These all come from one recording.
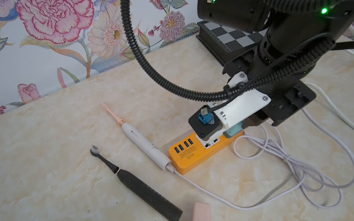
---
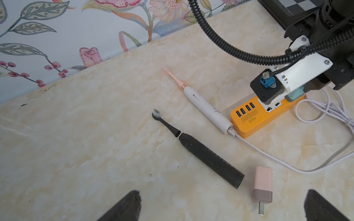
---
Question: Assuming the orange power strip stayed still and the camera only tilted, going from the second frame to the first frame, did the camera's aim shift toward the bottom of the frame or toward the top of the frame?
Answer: toward the top of the frame

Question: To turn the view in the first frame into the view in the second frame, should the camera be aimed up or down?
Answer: down

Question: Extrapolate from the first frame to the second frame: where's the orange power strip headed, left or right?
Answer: right

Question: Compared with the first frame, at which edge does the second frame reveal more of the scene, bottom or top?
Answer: bottom

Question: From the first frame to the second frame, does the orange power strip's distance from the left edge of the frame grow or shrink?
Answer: grow

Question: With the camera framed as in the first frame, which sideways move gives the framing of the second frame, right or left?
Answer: left

